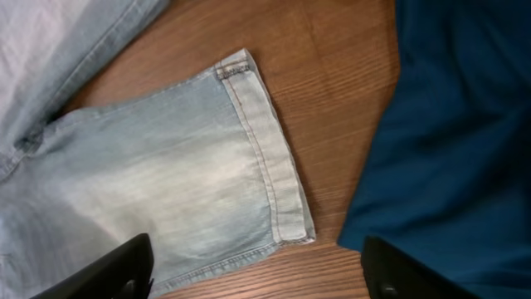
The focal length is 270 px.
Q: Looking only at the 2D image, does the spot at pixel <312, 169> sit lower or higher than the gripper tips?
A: The spot at pixel <312, 169> is higher in the 2D image.
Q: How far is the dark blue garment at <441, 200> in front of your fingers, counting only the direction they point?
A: The forward distance from the fingertips along the gripper's pointing direction to the dark blue garment at <441, 200> is 4.2 inches.
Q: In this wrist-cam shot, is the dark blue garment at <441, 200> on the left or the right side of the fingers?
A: From the hand's current position, the dark blue garment at <441, 200> is to the right.
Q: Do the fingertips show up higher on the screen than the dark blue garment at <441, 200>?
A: No.
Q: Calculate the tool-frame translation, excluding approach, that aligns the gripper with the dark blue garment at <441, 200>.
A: The in-plane displacement from the gripper axis to the dark blue garment at <441, 200> amounts to 5.6 inches to the right and 2.2 inches down.
